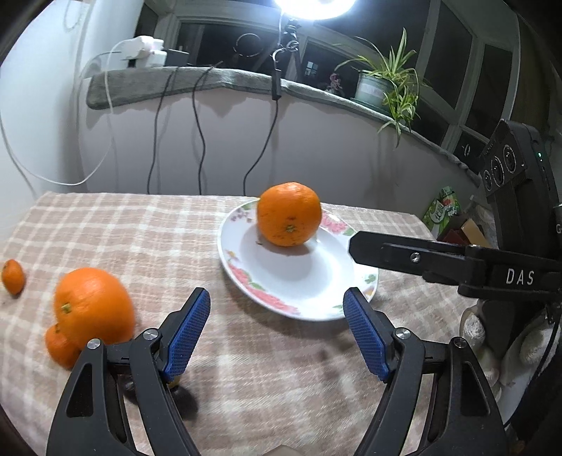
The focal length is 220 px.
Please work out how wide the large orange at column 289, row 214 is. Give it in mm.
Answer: 71 millimetres
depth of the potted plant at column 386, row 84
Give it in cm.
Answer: 43 centimetres
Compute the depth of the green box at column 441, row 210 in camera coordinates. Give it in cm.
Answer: 68 centimetres
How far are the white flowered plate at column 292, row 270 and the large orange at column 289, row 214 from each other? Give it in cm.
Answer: 6 centimetres
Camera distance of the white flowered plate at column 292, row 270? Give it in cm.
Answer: 23 centimetres
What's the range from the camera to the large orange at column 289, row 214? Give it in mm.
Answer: 217 millimetres
